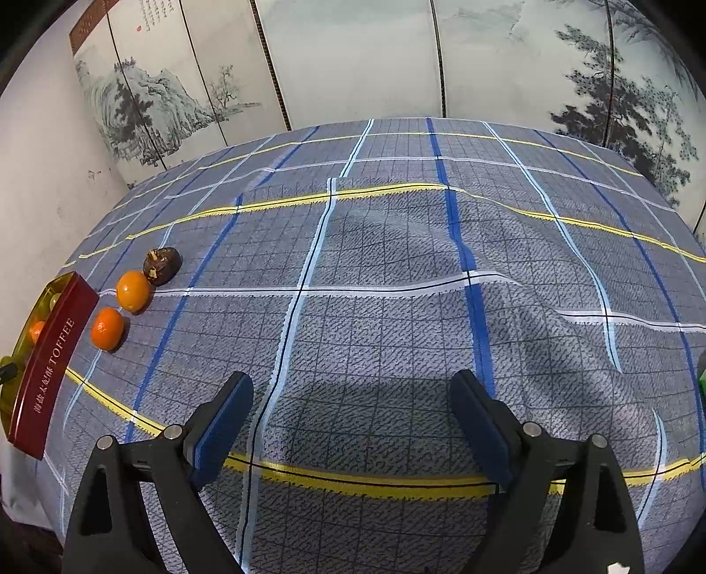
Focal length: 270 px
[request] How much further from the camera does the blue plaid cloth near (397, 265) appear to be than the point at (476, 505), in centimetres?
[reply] 8.9 cm
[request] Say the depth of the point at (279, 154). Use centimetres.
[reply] 36.9 cm
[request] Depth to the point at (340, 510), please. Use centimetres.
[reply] 8.8 cm
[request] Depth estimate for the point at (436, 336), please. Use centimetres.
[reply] 13.3 cm
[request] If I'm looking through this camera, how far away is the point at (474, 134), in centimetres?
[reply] 32.2 cm
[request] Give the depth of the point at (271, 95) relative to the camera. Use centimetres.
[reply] 67.9 cm
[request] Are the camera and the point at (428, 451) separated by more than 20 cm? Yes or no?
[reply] No
